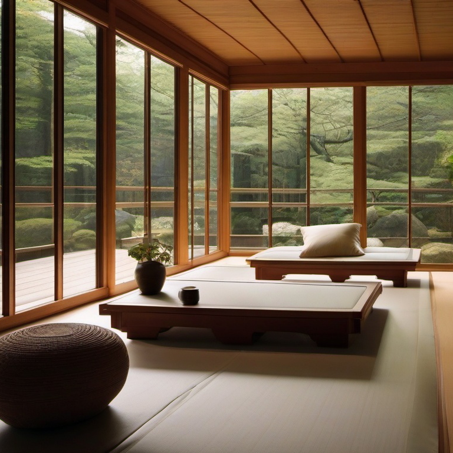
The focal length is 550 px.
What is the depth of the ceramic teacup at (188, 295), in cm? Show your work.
Endpoints: (178, 295), (199, 295)
Physical size ≈ 13.5 cm
Apparent size = 199 - 178 = 21 px
Distance from the camera = focal length · physical size / apparent size = 550 · 13.5 / 21 = 353.6 cm
